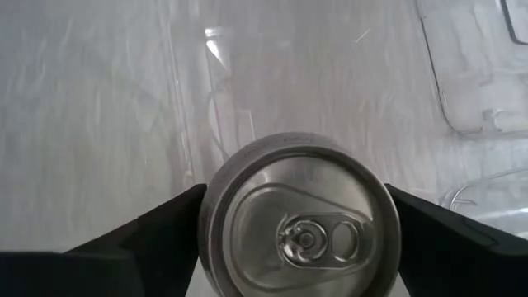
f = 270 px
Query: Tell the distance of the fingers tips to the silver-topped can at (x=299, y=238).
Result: 3.5 cm.
